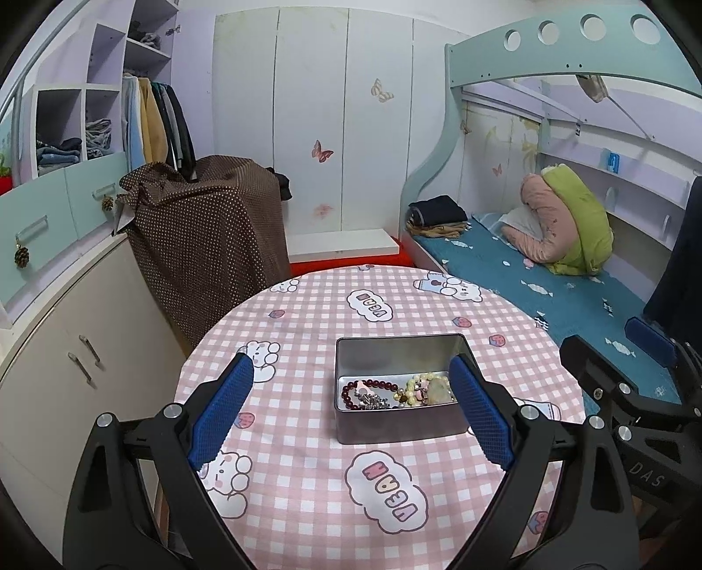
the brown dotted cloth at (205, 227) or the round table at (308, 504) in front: The round table.
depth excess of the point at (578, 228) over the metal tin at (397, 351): 71.3 cm.
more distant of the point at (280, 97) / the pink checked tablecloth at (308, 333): The point at (280, 97).
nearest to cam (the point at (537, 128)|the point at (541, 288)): The point at (541, 288).
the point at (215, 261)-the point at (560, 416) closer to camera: The point at (560, 416).
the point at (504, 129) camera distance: 142.7 cm.
